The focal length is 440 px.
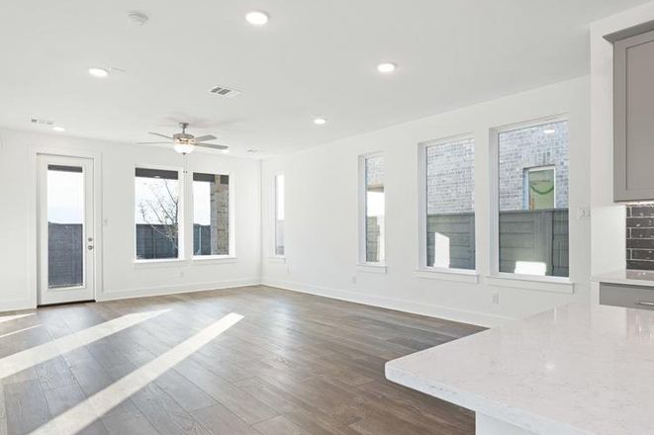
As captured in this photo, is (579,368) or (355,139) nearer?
(579,368)

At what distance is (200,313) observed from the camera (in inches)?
234

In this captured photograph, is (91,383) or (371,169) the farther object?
(371,169)

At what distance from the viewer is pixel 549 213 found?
461 centimetres

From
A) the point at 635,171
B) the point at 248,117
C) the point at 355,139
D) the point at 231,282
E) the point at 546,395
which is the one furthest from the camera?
the point at 231,282

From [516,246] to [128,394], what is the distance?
4073 millimetres

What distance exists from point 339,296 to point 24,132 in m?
5.24

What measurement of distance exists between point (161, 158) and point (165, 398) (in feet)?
18.0

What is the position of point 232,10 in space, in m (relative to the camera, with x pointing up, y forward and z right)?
(1.38, 3.00, -0.63)

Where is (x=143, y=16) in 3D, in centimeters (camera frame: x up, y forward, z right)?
(136, 305, -124)

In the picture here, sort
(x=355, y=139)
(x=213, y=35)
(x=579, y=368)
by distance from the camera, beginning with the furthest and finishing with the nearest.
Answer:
(x=355, y=139) > (x=213, y=35) > (x=579, y=368)

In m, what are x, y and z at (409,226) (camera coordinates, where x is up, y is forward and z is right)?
(-0.13, 5.90, 1.11)

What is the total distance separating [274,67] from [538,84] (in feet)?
8.70

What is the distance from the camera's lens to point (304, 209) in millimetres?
7856

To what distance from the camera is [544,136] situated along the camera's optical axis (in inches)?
184

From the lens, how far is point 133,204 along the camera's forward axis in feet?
24.3

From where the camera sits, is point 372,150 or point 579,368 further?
point 372,150

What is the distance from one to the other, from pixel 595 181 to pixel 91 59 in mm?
4131

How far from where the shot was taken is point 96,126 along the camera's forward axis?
616cm

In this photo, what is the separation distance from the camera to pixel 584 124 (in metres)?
4.22

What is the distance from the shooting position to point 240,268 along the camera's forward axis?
28.4 ft

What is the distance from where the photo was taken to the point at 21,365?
3.80 metres

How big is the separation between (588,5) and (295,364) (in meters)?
3.43
